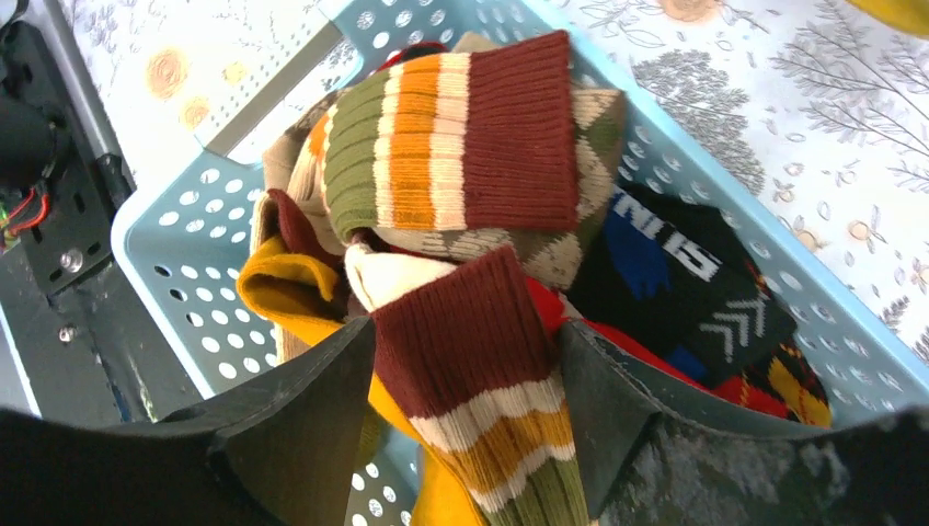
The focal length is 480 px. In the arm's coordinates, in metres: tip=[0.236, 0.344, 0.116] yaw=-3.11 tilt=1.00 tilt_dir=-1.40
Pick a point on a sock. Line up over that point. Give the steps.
Sock: at (443, 141)
Going straight down, the gripper lands at: (466, 326)
Error right in the image: about -0.012 m
Error up in the image: about 0.066 m
Image right, in the arm's axes = (cos(yaw), sin(yaw)) = (cos(-3.11), sin(-3.11)) = (-1.000, -0.032)
Image up, in the arm's axes = (-sin(yaw), cos(yaw)) = (0.032, -1.000)
Move = error right * image right + error up * image up = -0.012 * (-1.000, -0.032) + 0.066 * (0.032, -1.000) = (0.014, -0.066) m
Goal = tip + move = (0.236, 0.344) + (0.014, -0.066) = (0.250, 0.278) m
Length of the move = sqrt(0.014^2 + (-0.066)^2) = 0.067 m
Lined up before moving (within 0.02 m)? 0.067 >= 0.02, so no
